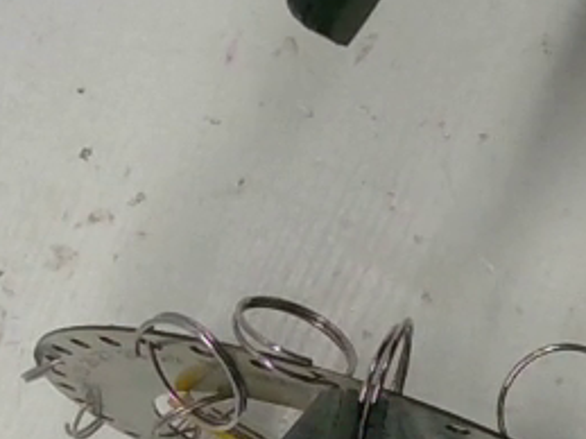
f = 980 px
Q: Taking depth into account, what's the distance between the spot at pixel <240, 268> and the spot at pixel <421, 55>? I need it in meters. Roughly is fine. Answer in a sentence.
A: The distance is about 0.08 m.
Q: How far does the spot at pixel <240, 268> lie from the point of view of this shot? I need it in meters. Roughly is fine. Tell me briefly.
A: 0.30 m, roughly.
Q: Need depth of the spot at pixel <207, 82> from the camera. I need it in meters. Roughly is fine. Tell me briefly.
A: About 0.31 m from the camera.
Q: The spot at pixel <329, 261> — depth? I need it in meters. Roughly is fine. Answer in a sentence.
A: The depth is 0.29 m.
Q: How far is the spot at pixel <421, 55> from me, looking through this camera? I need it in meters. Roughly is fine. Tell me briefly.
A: 0.30 m or so.
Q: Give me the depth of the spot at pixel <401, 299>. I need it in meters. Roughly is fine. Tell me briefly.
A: Looks like 0.29 m.
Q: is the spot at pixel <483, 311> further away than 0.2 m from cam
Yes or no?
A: Yes.
